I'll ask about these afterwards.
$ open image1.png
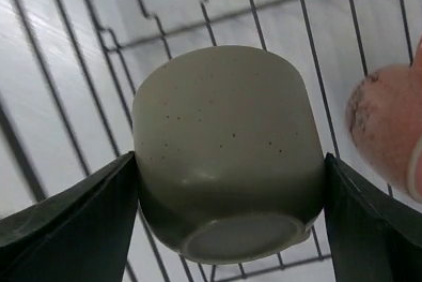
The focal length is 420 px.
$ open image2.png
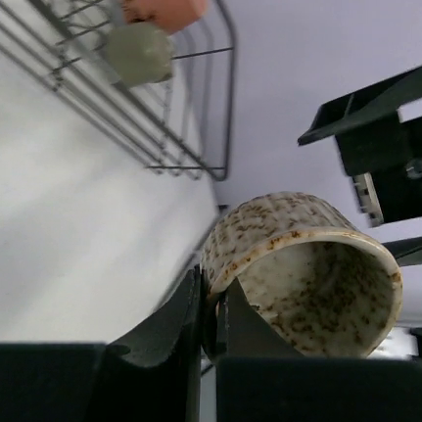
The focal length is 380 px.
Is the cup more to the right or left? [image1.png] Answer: Right
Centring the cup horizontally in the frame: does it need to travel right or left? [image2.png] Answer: Right
